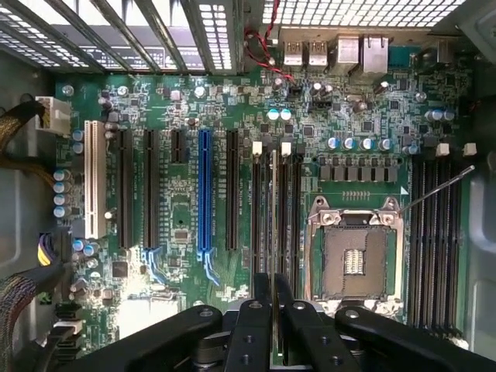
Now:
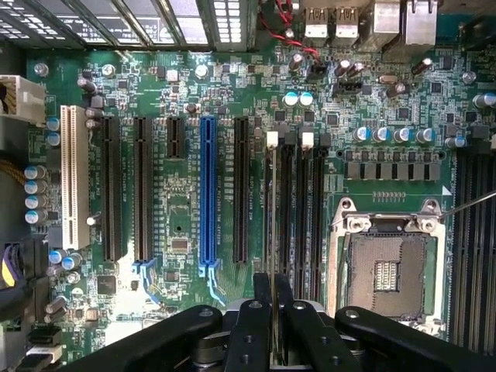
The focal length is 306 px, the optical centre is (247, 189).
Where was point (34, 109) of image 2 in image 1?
[63, 124]
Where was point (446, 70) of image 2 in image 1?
[402, 90]
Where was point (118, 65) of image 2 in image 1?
[130, 86]
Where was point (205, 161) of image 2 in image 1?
[203, 166]
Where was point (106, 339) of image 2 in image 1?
[119, 314]
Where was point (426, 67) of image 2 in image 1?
[385, 88]
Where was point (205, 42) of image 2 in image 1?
[202, 68]
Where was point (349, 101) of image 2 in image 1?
[322, 116]
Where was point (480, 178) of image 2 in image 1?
[430, 180]
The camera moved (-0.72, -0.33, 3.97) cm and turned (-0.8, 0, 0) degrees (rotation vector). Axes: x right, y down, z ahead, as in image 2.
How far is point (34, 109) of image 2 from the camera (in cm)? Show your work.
Same point in image 1: (63, 124)
Lens distortion: small
Corrected for the turn = (63, 124) rotated by (0.8, 0, 0) degrees = (62, 120)
Parallax in x = 62 - 34 = 28 px
Pixels from centre = 62 - 247 = -185 px
Depth = (focal length × move right - pixels from centre × move ahead) / parallax = (306 × (-0.72) - (-185) × 3.97) / 28 = (-220.32 - (-734.45)) / 28 = 514.13 / 28 = 18.4 cm
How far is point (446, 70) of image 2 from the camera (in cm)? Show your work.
Same point in image 1: (402, 90)
Lens distortion: small
Corrected for the turn = (402, 90) rotated by (0.8, 0, 0) degrees = (403, 85)
Parallax in x = 403 - 446 = -43 px
Pixels from centre = 403 - 247 = 156 px
Depth = (focal length × move right - pixels from centre × move ahead) / parallax = (306 × (-0.72) - 156 × 3.97) / (-43) = (-220.32 - 619.32) / (-43) = -839.64 / (-43) = 19.5 cm
